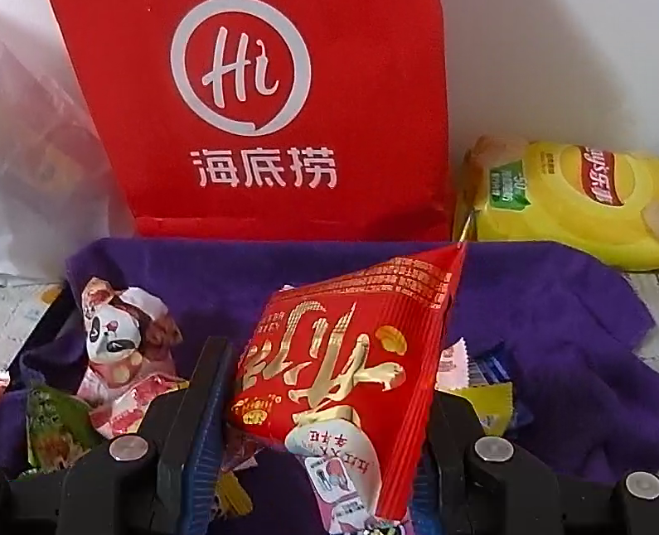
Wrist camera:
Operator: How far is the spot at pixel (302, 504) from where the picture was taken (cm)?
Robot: 22.8 centimetres
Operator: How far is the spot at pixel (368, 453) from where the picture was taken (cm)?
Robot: 7.7 centimetres
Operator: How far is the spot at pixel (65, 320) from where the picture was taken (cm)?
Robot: 31.8 centimetres
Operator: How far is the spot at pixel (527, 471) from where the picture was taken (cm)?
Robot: 7.3 centimetres
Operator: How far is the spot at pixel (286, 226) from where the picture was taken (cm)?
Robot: 32.7 centimetres
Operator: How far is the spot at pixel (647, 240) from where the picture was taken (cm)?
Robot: 29.2 centimetres
